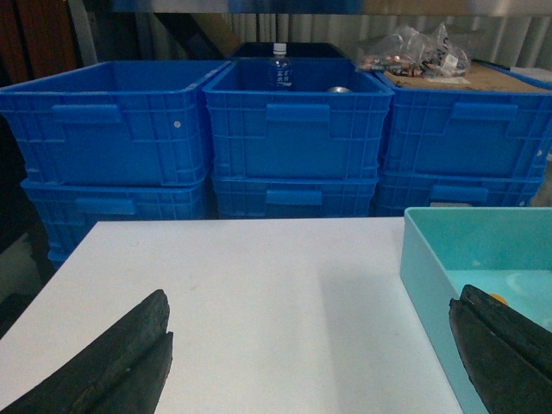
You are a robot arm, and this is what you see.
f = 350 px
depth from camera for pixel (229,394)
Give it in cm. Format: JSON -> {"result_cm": 33.4}
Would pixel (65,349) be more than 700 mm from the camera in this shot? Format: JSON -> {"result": false}
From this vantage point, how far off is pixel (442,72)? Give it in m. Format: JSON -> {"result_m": 0.770}
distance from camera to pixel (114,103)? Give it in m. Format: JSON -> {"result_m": 0.524}
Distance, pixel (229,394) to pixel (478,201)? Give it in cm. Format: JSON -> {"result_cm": 58.1}
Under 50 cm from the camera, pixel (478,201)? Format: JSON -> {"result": false}
